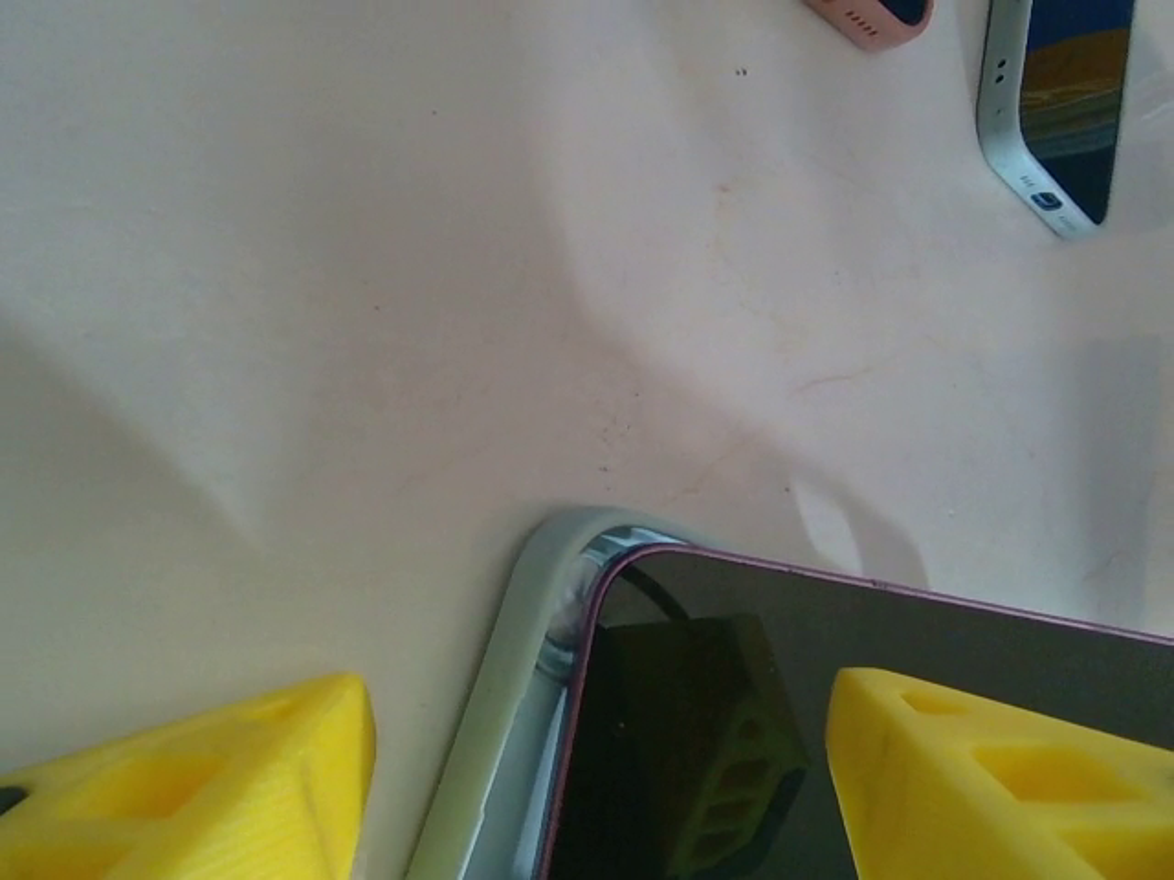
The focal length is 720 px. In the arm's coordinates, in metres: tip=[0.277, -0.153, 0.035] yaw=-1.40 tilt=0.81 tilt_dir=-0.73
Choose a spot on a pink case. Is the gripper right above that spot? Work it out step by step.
Pink case: pixel (894, 32)
Going straight down, the gripper lands at: (554, 688)
Gap right in the picture ≈ 0.093 m
Gap up in the picture ≈ 0.127 m
Picture right, in the arm's axes = (cos(yaw), sin(yaw)) = (cos(-1.40), sin(-1.40)) = (0.170, -0.985)
Picture up, in the arm's axes = (-sin(yaw), cos(yaw)) = (0.985, 0.170)
Move = gap right × picture right + gap up × picture up = 0.093 × (0.170, -0.985) + 0.127 × (0.985, 0.170) = (0.141, -0.070) m
Goal = tip + move = (0.277, -0.153) + (0.141, -0.070) = (0.418, -0.223) m
Length of the move = √(0.141² + (-0.070)²) = 0.157 m
Lined up (within 0.02 m)? 0.157 ≥ 0.02, so no
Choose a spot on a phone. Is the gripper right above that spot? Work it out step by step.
Phone: pixel (1057, 54)
Going straight down, the gripper lands at: (554, 688)
Gap right in the picture ≈ 0.173 m
Gap up in the picture ≈ 0.147 m
Picture right, in the arm's axes = (cos(yaw), sin(yaw)) = (cos(-1.40), sin(-1.40)) = (0.170, -0.985)
Picture up, in the arm's axes = (-sin(yaw), cos(yaw)) = (0.985, 0.170)
Move = gap right × picture right + gap up × picture up = 0.173 × (0.170, -0.985) + 0.147 × (0.985, 0.170) = (0.174, -0.145) m
Goal = tip + move = (0.277, -0.153) + (0.174, -0.145) = (0.451, -0.298) m
Length of the move = √(0.174² + (-0.145)²) = 0.226 m
Lined up (within 0.02 m)? 0.226 ≥ 0.02, so no
